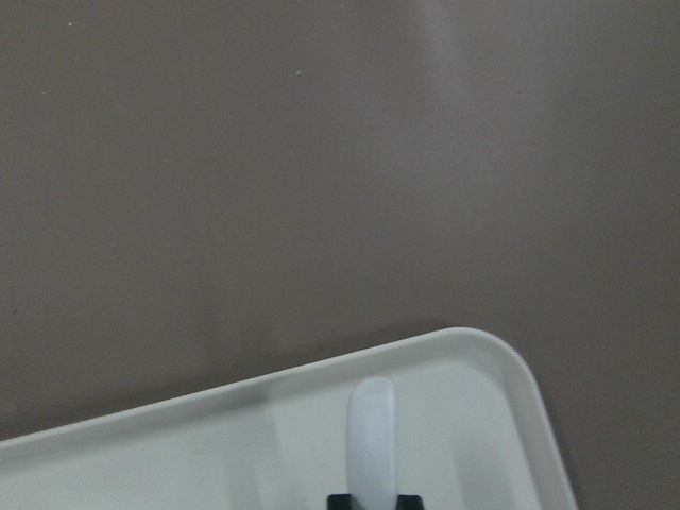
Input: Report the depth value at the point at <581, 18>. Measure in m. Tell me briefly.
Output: Maybe 0.297 meters.
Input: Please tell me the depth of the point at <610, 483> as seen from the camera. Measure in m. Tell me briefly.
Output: Estimated at 0.217 meters.
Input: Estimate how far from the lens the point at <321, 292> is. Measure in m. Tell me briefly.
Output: 0.230 meters.
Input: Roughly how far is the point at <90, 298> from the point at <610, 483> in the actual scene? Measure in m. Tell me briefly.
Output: 0.244 meters
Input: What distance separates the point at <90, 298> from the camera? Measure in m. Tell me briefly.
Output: Around 0.219 meters.
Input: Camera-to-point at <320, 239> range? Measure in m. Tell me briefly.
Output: 0.238 meters or so.
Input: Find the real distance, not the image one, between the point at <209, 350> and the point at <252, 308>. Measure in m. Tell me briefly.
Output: Close to 0.026 meters.
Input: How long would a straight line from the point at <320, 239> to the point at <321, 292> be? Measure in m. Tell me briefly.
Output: Roughly 0.026 meters.
